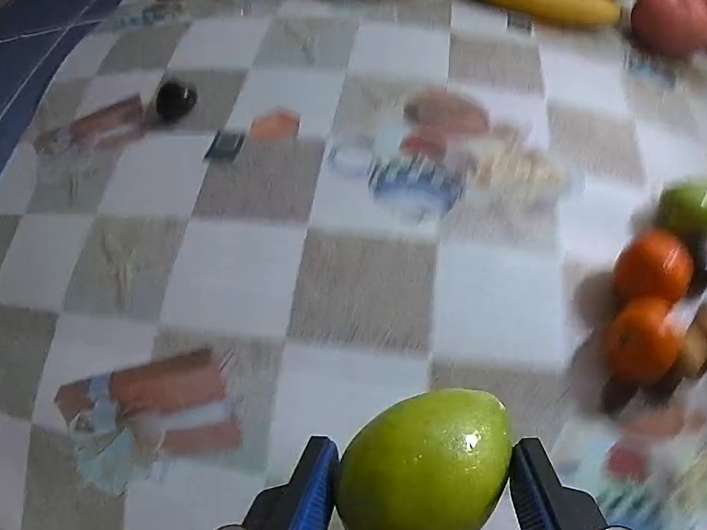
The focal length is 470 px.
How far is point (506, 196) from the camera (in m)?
0.259
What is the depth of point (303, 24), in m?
0.302
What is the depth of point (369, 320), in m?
0.218
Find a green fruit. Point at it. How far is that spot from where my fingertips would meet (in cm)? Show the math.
Where the fingertips would meet: at (417, 447), depth ≈ 13.1 cm
Green fruit: at (424, 486), depth ≈ 9.5 cm
Ahead = object depth - fingertip depth = 9.5 - 13.1 = -3.6 cm
Right of the fingertips ≈ 0.2 cm
Down from the fingertips ≈ -0.1 cm
Straight-line distance = sqrt(ahead^2 + right^2 + down^2) = sqrt((-3.6)^2 + 0.2^2 + (-0.1)^2) = 3.6 cm
